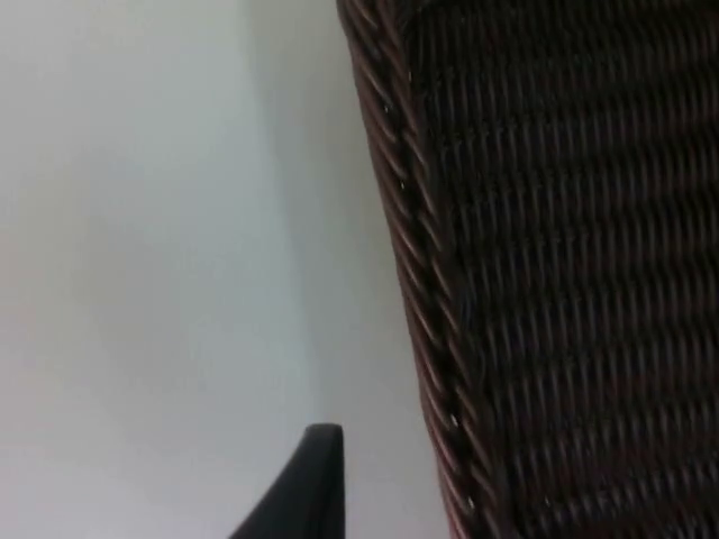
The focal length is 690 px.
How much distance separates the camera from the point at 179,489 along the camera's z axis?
0.25 m

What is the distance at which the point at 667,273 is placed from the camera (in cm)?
26.5

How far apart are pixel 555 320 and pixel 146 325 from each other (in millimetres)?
151

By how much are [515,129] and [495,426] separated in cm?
11.2

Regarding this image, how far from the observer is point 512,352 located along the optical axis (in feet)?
0.84

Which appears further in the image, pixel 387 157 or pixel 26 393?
pixel 26 393

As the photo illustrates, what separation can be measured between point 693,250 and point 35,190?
0.816 ft

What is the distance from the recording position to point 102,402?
24.7 cm

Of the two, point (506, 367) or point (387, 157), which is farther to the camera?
point (506, 367)

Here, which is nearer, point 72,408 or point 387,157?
point 387,157

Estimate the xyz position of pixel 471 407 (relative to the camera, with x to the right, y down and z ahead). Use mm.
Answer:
(31, 36, 198)

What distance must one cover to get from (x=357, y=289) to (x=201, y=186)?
0.07 metres

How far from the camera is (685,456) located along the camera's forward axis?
257 mm

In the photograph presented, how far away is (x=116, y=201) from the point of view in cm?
25.8

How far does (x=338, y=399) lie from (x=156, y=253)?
8.7cm

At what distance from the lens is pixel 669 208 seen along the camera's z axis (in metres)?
0.27

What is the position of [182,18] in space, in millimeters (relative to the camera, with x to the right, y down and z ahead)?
(-71, -103, 272)

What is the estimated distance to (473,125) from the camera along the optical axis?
26.5 centimetres

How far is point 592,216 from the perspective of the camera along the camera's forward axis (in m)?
0.26

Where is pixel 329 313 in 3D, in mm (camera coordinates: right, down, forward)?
(-13, 12, 260)
